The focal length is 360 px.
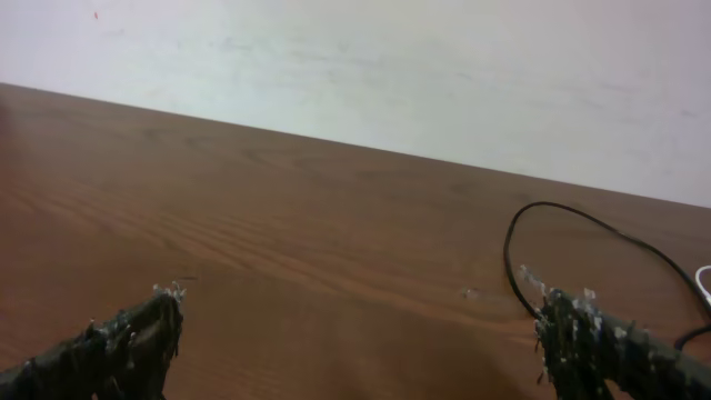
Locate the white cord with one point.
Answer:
[709,296]

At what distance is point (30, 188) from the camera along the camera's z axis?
1.474 feet

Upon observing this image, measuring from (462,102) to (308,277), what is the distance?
37.5 centimetres

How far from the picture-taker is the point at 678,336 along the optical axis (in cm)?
31.8

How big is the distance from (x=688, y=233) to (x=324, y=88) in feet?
1.825

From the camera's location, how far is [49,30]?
713 millimetres

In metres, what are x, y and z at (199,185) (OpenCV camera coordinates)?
(-0.206, -0.018, 0.486)

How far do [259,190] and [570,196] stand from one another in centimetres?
45.1

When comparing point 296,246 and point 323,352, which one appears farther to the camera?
point 296,246

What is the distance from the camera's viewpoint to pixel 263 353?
276mm

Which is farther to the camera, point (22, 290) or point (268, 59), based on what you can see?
point (268, 59)

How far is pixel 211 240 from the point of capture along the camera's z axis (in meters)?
0.388

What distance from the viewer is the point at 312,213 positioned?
0.446 metres

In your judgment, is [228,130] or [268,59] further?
[228,130]

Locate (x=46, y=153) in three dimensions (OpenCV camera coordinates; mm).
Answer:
(-456, -66, 532)

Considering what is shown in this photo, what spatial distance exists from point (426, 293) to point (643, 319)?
7.99 inches

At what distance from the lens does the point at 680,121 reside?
0.491m

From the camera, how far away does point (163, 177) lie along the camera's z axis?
1.631ft
